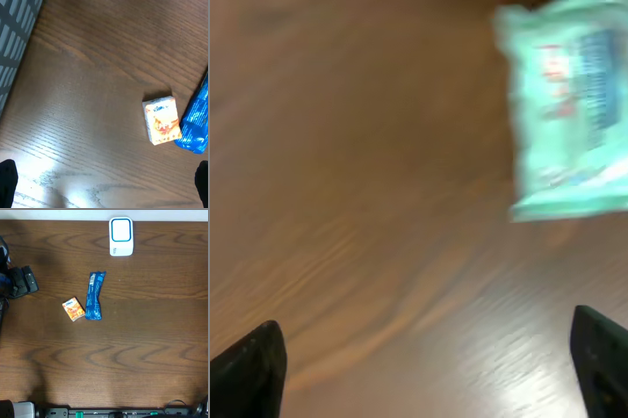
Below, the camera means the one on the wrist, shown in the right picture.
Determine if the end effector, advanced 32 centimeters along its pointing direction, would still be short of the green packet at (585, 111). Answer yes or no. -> No
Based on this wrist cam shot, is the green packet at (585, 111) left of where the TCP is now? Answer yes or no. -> No
